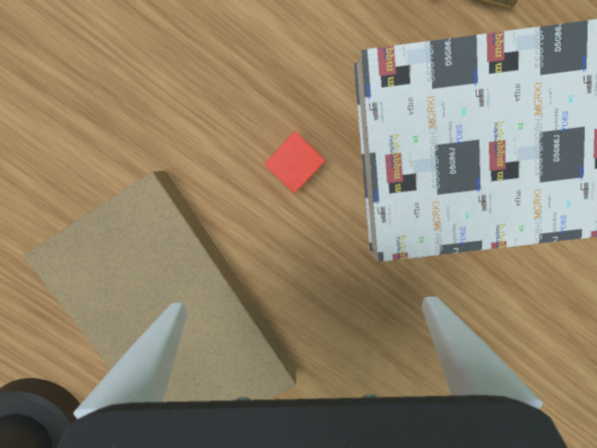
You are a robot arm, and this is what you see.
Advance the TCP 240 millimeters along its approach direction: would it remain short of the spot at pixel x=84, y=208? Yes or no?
No.
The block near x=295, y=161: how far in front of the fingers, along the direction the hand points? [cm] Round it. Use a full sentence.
Ignoring sideways offset, the block near x=295, y=161 is ahead of the fingertips along the approach axis by 12 centimeters.
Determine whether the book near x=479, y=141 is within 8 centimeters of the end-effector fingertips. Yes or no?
No.
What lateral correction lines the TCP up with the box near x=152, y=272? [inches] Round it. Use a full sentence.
The side offset from the fingertips to the box near x=152, y=272 works out to 4 inches left.
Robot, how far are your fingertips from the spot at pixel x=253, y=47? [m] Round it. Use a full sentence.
The separation between the fingertips and the spot at pixel x=253, y=47 measures 0.19 meters.
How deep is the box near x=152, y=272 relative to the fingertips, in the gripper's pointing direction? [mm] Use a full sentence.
Counting only the direction the gripper points, the box near x=152, y=272 is ahead of the jaw tips by 84 millimeters.
